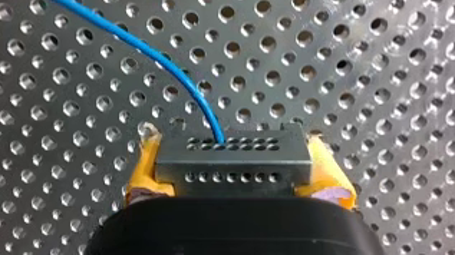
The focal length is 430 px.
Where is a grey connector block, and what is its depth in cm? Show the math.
Location: (259, 165)
Edge pixels: (156, 162), (310, 159)
Size in pixels = √((310 − 156)² + (162 − 159)²) = 154 px
Actual size ≈ 4.3 cm
Depth = focal length × actual size ÷ size in pixels = 430 × 4.3 ÷ 154 = 12.0 cm
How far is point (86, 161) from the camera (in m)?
0.27
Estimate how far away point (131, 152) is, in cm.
26.4
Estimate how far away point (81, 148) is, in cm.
26.3
